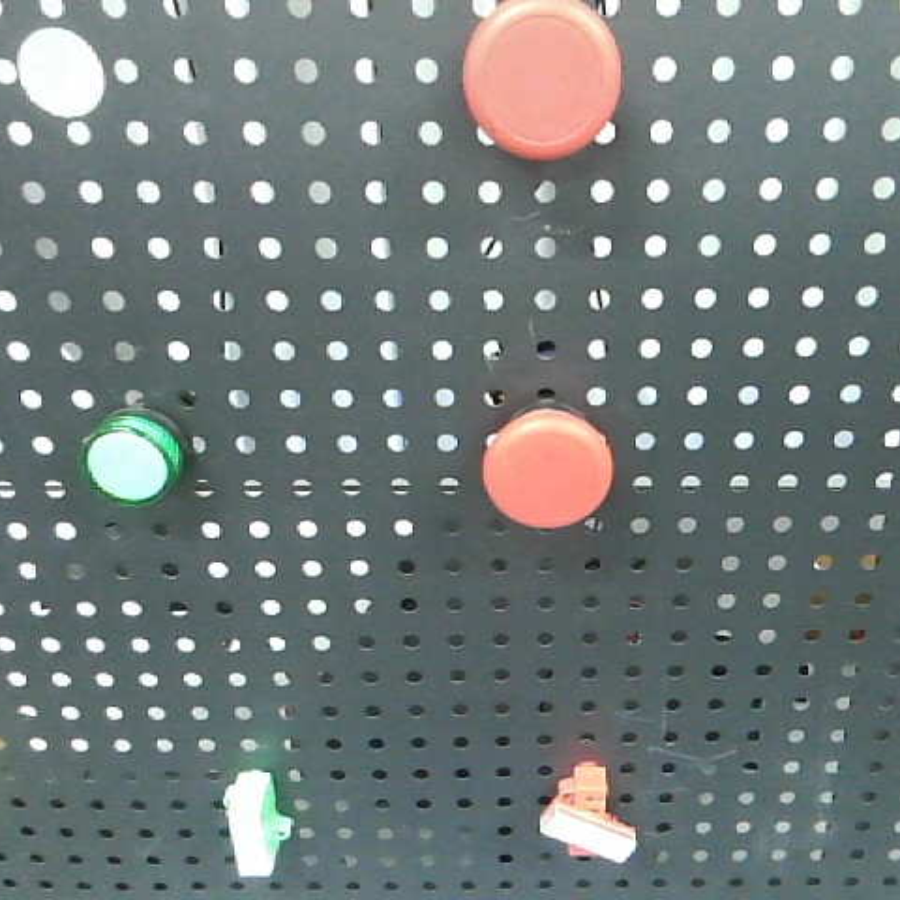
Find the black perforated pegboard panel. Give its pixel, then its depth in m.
(732, 490), 0.300 m
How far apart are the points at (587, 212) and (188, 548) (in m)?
0.172
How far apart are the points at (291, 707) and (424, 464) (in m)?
0.114
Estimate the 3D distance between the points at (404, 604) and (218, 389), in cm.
9.6
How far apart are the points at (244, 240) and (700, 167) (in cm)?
13.0
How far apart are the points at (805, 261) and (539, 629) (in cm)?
15.2
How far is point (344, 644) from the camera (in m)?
0.326
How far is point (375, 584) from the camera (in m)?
0.315
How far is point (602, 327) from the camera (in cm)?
27.6
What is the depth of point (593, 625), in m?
0.325
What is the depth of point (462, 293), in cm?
27.2
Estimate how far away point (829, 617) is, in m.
0.327
